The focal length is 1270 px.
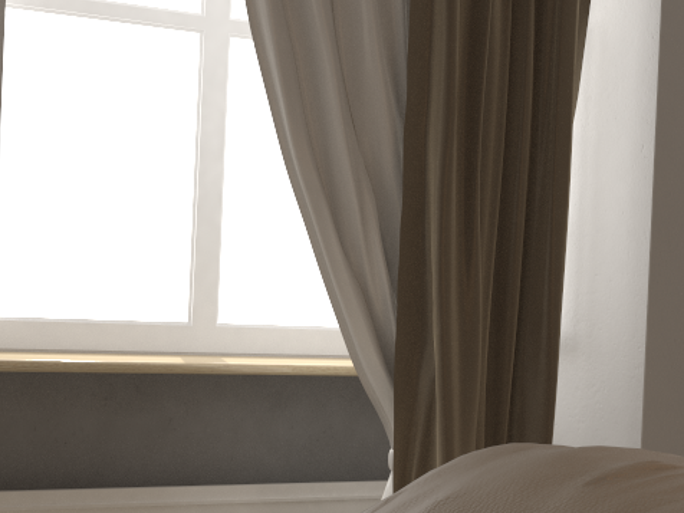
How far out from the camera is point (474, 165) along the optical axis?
3171 millimetres

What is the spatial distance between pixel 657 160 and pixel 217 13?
4.50 ft

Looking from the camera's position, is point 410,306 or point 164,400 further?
point 164,400

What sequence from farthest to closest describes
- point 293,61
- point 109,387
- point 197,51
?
point 197,51
point 109,387
point 293,61

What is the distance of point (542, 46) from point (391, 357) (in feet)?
2.90

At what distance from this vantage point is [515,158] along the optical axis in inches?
129

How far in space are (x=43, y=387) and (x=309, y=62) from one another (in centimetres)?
118

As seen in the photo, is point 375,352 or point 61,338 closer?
point 375,352

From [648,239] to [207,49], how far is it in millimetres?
1409

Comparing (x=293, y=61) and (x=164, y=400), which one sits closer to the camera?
(x=293, y=61)

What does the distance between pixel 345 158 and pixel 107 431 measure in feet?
3.61

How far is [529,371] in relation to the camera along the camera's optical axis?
3.28 m

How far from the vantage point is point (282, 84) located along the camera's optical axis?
9.92 ft

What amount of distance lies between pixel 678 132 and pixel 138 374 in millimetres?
1602

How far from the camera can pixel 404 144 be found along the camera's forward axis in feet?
10.3

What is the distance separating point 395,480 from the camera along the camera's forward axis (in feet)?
10.2

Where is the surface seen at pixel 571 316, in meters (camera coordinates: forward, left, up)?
(3.60, -0.63, -0.17)

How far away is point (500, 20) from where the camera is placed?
3290mm

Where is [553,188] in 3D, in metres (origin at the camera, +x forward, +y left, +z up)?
(3.28, -0.53, 0.17)

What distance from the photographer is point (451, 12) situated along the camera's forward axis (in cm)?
312

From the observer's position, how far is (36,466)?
346cm

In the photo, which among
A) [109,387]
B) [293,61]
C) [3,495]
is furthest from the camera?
[109,387]

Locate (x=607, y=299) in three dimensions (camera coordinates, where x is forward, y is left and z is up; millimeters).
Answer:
(3474, -704, -117)
